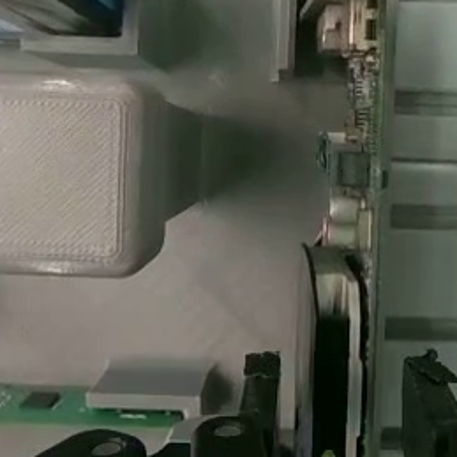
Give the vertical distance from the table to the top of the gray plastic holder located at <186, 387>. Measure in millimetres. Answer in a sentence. Measured up from the table, the highest point of the gray plastic holder located at <186, 387> is at 25 millimetres.
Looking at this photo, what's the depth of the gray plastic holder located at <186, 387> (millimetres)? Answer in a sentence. The range from the camera to the gray plastic holder located at <186, 387> is 224 millimetres.
